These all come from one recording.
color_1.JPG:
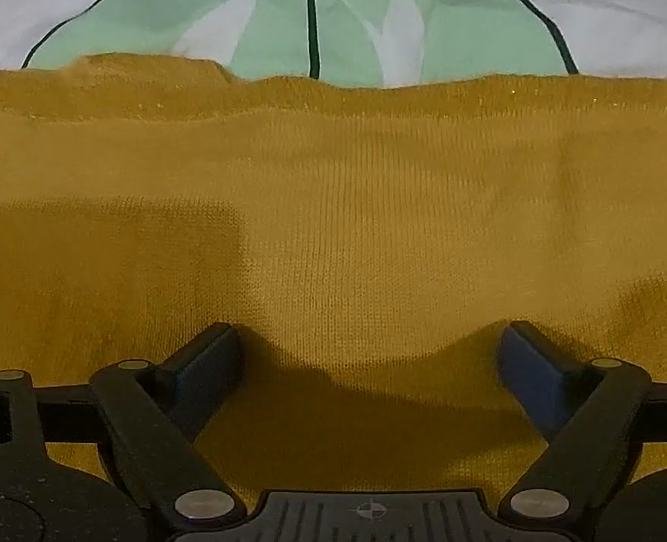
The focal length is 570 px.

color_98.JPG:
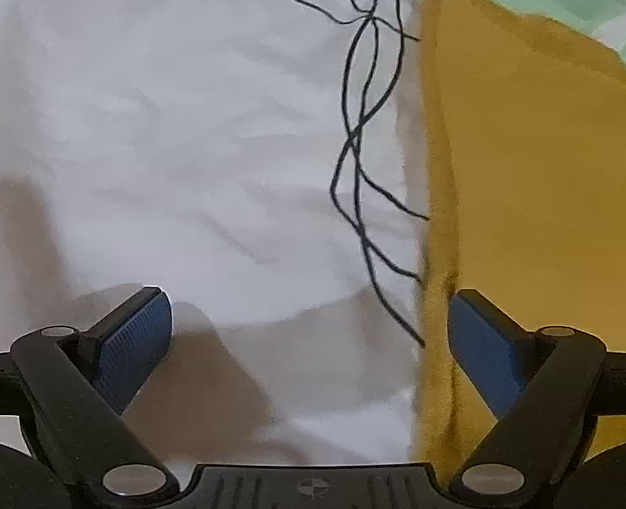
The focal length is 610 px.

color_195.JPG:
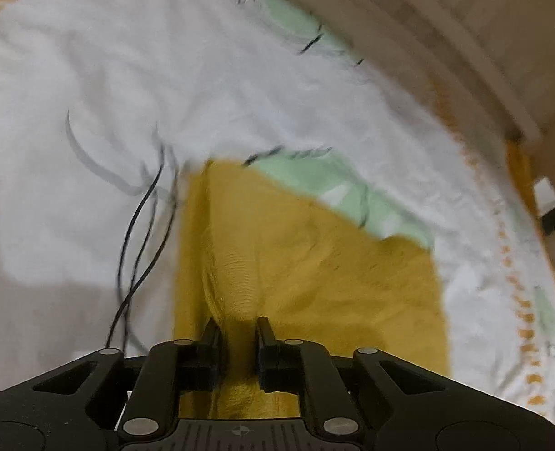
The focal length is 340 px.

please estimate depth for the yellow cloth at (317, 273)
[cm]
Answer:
18 cm.
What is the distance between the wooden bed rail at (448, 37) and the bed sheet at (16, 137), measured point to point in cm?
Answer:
102 cm.
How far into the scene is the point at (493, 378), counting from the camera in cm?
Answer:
30 cm.
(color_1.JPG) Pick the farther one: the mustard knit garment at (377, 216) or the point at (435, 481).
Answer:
The mustard knit garment at (377, 216).
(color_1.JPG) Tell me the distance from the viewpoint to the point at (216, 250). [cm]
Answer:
15 cm.
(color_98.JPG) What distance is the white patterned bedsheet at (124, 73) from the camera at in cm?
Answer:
19 cm.
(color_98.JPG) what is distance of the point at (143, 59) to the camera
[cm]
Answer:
19 cm.
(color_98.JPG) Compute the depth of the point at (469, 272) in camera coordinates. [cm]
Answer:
17 cm.
